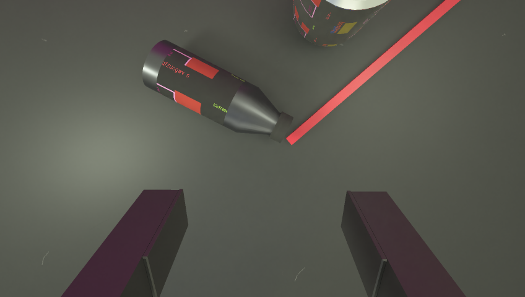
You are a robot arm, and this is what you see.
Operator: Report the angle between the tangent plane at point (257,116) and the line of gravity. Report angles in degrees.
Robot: 67°
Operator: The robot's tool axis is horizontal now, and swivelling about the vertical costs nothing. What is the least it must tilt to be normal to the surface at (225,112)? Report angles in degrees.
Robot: 68°
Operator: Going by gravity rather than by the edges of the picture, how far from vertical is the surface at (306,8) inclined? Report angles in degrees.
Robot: 0°
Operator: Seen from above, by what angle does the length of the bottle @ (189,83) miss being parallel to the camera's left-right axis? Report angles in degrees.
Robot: 27°
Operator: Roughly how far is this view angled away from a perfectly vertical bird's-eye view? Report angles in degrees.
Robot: 10°
